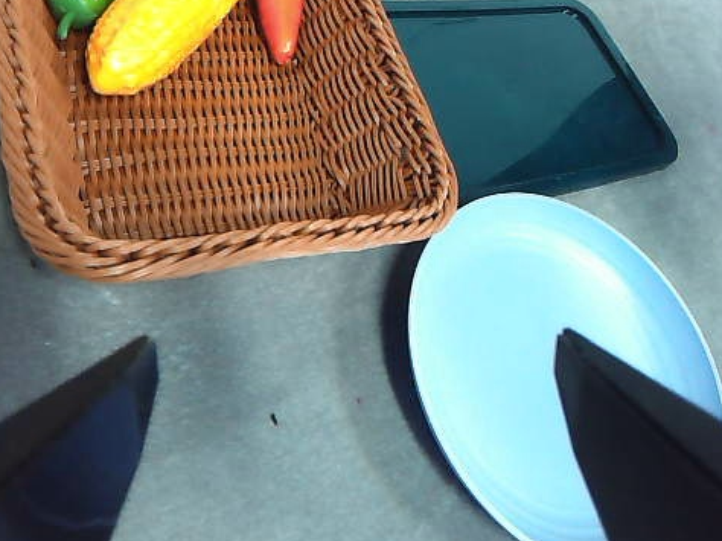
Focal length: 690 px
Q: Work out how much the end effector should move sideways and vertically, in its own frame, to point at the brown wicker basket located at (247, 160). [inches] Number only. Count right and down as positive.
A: [-2.4, 1.8]
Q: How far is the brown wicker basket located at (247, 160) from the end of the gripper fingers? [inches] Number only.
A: 10.2
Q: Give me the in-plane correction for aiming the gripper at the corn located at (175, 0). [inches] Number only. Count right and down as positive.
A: [-3.6, -1.4]
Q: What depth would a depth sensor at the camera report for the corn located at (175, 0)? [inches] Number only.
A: 13.7
